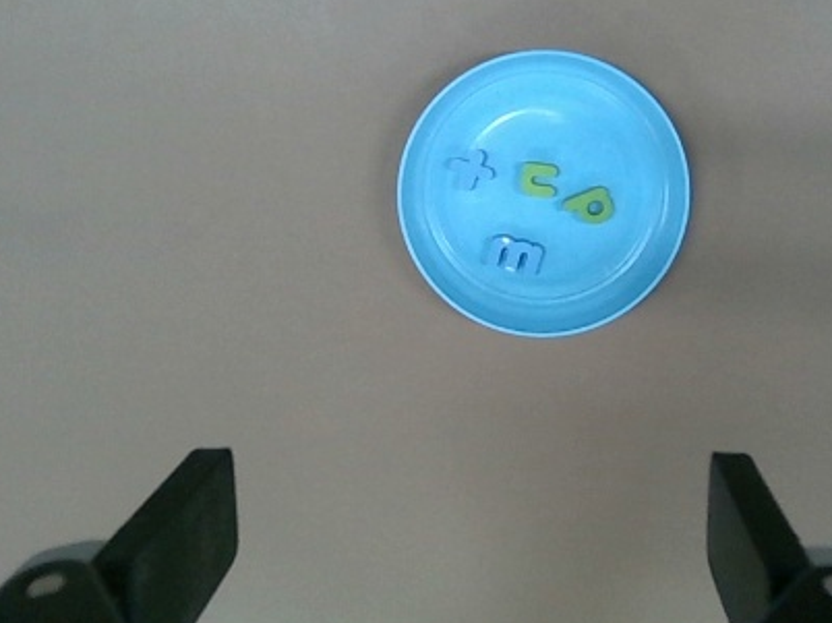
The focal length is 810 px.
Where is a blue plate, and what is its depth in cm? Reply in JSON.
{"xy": [545, 174], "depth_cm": 56.5}
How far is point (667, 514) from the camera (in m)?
0.624
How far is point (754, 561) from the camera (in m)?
0.118
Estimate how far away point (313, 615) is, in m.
0.642
